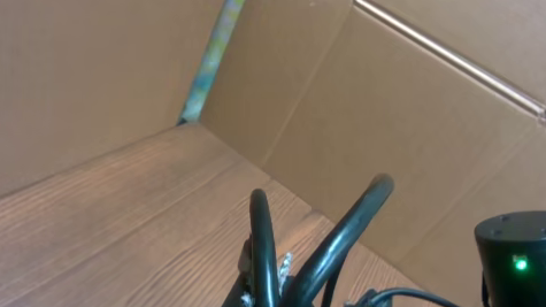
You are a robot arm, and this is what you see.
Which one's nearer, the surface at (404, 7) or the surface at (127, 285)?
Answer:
the surface at (127, 285)
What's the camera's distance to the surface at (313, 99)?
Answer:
around 800 millimeters
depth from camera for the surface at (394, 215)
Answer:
around 796 millimeters
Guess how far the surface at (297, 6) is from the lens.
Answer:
around 753 millimeters
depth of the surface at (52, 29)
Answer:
around 479 millimeters
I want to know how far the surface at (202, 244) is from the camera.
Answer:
around 669 millimeters
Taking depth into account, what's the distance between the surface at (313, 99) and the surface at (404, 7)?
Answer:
around 248 millimeters
